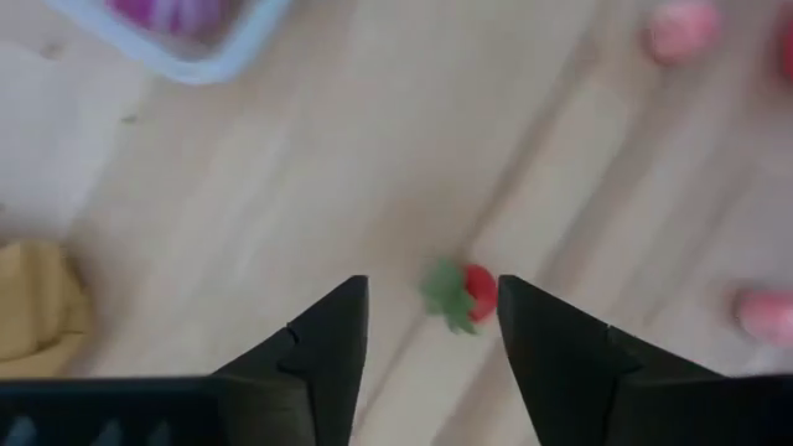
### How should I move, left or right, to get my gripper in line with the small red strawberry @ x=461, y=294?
right

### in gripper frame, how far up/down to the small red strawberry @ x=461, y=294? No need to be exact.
down 5 centimetres

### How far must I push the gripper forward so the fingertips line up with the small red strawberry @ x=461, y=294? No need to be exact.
10 centimetres

